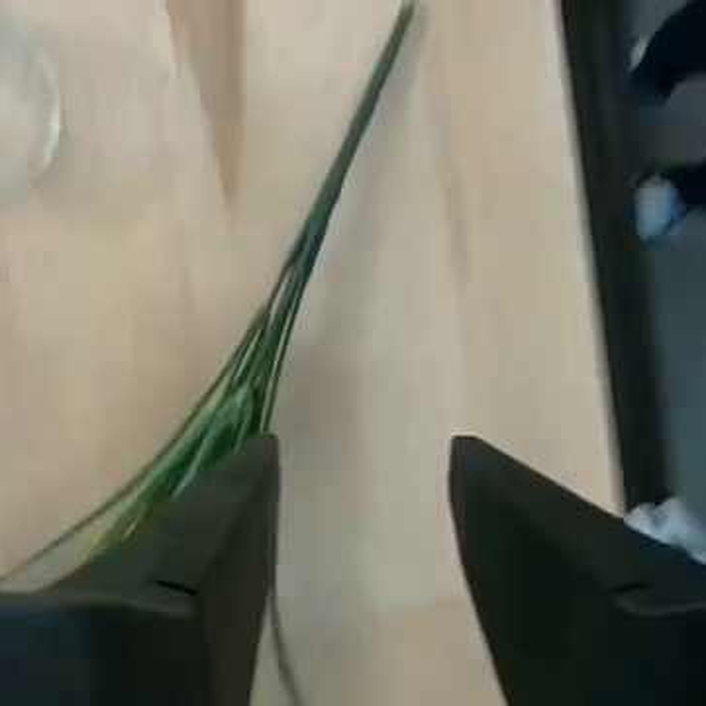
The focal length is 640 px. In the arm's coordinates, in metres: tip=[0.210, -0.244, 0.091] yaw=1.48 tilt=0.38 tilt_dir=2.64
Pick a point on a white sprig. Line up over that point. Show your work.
White sprig: pixel (252, 373)
Spot straight below the gripper: (298, 416)
Offset right in the image ≈ -0.015 m
Offset up in the image ≈ 0.015 m
Image right, in the arm's axes = (cos(yaw), sin(yaw)) = (cos(1.48), sin(1.48)) = (0.091, 0.996)
Image up, in the arm's axes = (-sin(yaw), cos(yaw)) = (-0.996, 0.091)
Move = offset right × image right + offset up × image up = -0.015 × (0.091, 0.996) + 0.015 × (-0.996, 0.091) = (-0.016, -0.014) m
Goal = tip + move = (0.210, -0.244) + (-0.016, -0.014) = (0.194, -0.258) m
Distance to move = √((-0.016)² + (-0.014)²) = 0.021 m
Lined up before moving (within 0.02 m)? 0.021 ≥ 0.02, so no
